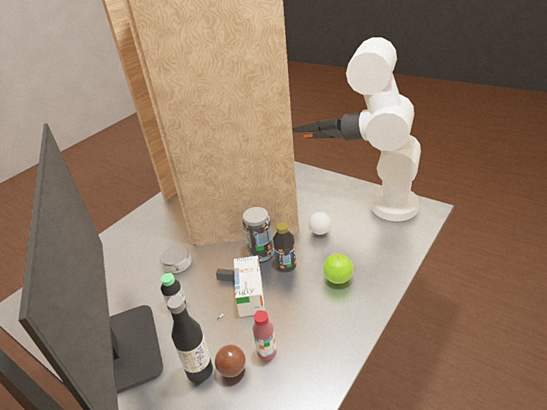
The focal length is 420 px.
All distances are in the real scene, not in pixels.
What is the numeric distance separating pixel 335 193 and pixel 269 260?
36.9cm

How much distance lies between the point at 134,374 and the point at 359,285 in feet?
1.893

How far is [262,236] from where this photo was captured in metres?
1.115

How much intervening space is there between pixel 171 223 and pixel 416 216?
773 millimetres

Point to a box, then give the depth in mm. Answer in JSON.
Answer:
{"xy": [248, 285], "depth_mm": 1010}

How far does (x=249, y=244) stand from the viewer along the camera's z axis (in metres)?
1.142

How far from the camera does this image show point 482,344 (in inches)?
64.22

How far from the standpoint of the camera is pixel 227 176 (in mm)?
1119

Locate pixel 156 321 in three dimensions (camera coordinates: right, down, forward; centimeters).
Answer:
(-29.3, 29.2, 104.1)

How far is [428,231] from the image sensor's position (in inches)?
47.65

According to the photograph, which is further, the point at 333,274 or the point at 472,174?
the point at 472,174

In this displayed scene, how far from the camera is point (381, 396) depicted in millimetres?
1504

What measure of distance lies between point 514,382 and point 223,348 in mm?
1200

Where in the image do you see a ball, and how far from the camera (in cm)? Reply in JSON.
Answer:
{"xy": [319, 223], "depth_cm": 120.2}

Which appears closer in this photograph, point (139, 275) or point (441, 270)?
point (139, 275)

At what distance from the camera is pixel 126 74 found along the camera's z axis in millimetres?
1189

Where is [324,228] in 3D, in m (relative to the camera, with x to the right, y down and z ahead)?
(0.148, 0.068, 1.206)

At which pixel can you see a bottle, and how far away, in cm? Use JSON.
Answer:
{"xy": [264, 336], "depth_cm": 87.4}

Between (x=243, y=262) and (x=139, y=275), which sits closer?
(x=243, y=262)

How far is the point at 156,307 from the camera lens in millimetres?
1078
